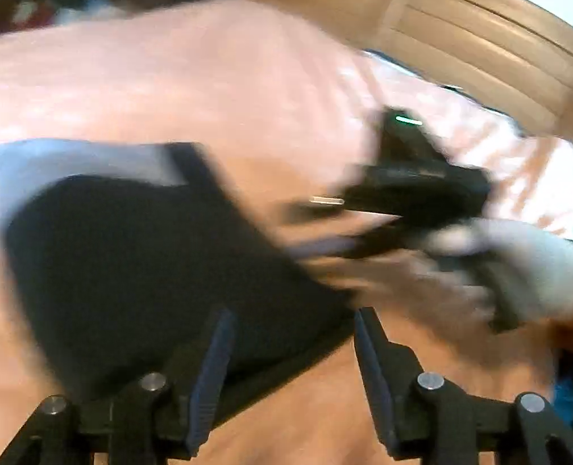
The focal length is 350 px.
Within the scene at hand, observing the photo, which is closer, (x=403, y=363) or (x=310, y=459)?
(x=403, y=363)

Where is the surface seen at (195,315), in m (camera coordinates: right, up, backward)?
(-0.058, -0.054, -0.214)

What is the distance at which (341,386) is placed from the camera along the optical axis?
0.224 metres

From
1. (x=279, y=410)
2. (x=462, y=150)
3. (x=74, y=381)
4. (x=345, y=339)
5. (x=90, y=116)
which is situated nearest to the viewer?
(x=74, y=381)

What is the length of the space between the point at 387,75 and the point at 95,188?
0.649m

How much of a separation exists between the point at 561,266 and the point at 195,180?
34.1 cm

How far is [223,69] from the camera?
68.3 cm

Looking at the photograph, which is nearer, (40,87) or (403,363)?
(403,363)

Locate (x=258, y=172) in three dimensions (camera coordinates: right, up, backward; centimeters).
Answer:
(-3.5, 7.4, -42.6)

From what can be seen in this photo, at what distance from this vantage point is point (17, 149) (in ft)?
0.943

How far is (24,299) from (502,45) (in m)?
1.098

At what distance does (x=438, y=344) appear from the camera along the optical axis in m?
0.279

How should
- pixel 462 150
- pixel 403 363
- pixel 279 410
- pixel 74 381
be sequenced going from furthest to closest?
pixel 462 150 → pixel 279 410 → pixel 74 381 → pixel 403 363

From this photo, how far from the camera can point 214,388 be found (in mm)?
90

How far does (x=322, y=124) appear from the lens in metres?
0.605

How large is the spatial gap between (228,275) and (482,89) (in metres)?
0.922

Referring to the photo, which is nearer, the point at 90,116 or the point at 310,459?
the point at 310,459

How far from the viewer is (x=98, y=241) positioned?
0.229 metres

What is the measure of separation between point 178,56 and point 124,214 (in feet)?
1.963

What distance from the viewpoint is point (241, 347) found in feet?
0.692

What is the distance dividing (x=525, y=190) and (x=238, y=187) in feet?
1.563

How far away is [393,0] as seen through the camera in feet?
2.928

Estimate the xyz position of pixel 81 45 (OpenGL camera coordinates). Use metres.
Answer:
(-0.525, 0.467, -0.674)
